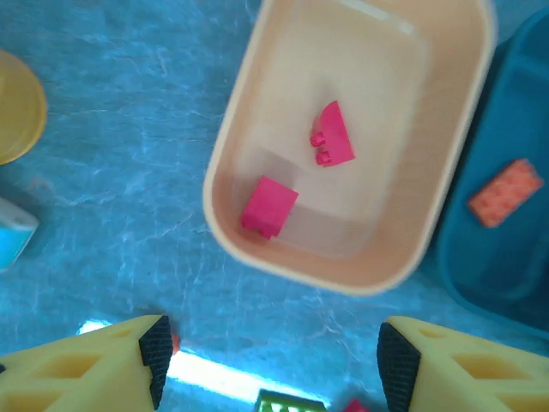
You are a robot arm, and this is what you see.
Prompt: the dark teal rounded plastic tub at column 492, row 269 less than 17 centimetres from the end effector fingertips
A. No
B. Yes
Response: A

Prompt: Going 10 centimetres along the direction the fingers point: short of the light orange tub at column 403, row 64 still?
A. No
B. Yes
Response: B

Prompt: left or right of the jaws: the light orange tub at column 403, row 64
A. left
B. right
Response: B

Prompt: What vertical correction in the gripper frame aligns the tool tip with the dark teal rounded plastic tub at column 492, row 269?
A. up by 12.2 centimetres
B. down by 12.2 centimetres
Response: B

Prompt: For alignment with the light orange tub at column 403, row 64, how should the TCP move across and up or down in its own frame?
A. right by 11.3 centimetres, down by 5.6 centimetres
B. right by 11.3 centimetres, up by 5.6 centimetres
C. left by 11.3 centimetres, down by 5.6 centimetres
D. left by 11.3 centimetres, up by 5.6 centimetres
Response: B

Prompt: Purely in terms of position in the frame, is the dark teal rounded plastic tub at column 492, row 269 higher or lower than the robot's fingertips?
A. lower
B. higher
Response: B

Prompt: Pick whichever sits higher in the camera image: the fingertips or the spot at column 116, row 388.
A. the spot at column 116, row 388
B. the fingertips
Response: B

